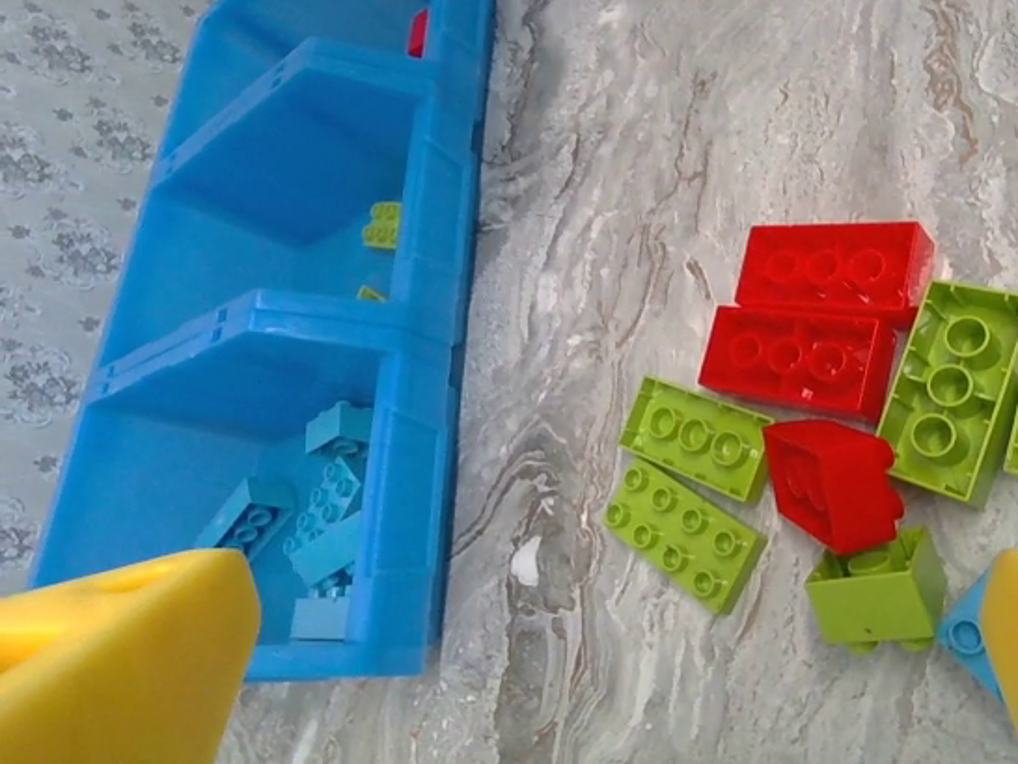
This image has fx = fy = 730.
How much is the width of the lime brick located at column 690, row 433?
Answer:
The span of the lime brick located at column 690, row 433 from edge to edge is 0.032 m.
The green brick located at column 701, row 548 from the red lego located at column 830, row 269, distance?
Answer:
Measured point to point, the green brick located at column 701, row 548 and the red lego located at column 830, row 269 are 0.111 m apart.
Teleop here, how wide is the green brick located at column 701, row 548 so I can set the jaws?
Answer:
The true width of the green brick located at column 701, row 548 is 0.030 m.
